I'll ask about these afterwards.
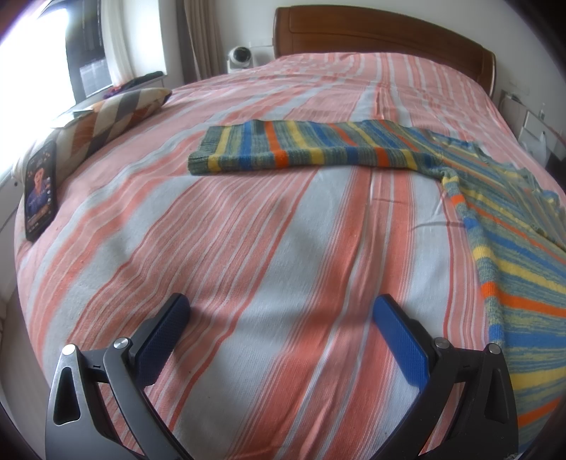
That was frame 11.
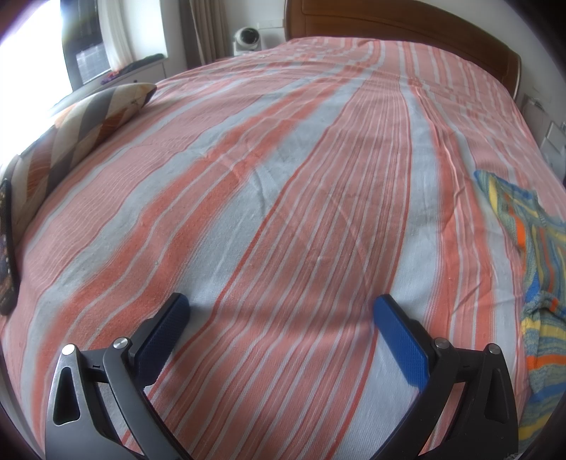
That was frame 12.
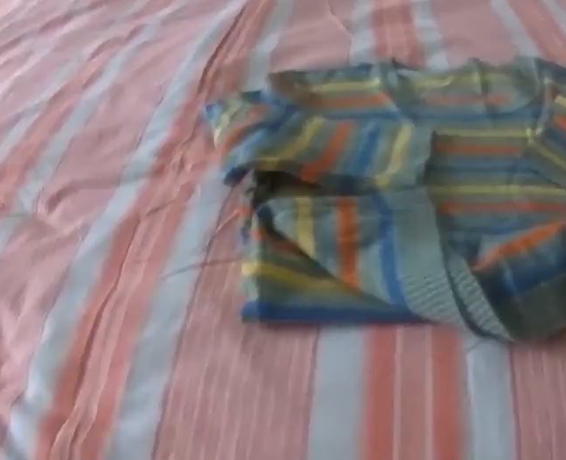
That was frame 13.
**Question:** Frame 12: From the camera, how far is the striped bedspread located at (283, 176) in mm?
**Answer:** 126 millimetres.

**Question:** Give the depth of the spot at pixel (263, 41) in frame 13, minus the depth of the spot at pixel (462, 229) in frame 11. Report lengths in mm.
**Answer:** 515 millimetres.

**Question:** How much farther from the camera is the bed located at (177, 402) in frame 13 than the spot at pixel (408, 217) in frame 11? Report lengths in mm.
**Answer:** 165 millimetres.

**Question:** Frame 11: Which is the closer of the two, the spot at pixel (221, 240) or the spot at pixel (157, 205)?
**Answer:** The spot at pixel (221, 240).

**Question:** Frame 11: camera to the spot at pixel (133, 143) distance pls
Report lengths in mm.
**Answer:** 253 millimetres.

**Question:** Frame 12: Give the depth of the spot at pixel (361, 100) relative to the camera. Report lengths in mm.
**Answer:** 222 millimetres.

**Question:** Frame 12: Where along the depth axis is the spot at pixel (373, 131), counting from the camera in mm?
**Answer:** 165 millimetres.

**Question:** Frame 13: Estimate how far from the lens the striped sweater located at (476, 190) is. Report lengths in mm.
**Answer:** 384 millimetres.

